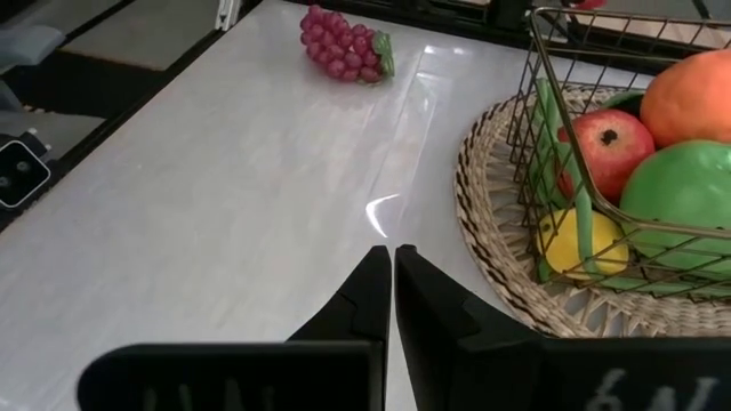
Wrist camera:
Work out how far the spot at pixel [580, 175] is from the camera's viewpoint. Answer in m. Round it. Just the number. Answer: 0.22
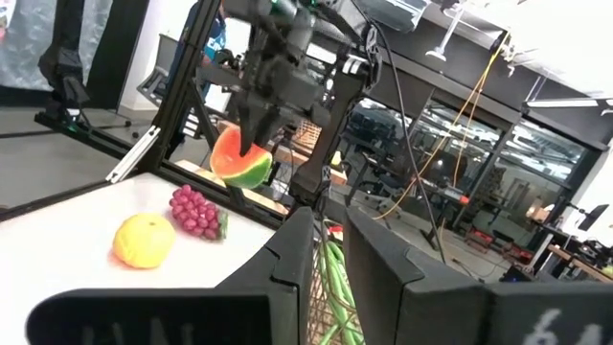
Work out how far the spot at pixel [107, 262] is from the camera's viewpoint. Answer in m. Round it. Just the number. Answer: 0.40
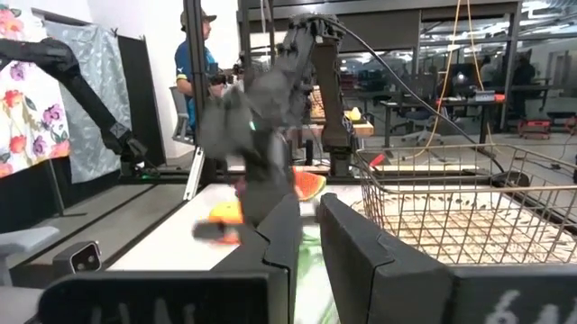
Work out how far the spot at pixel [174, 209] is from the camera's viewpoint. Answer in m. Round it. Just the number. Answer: 0.65
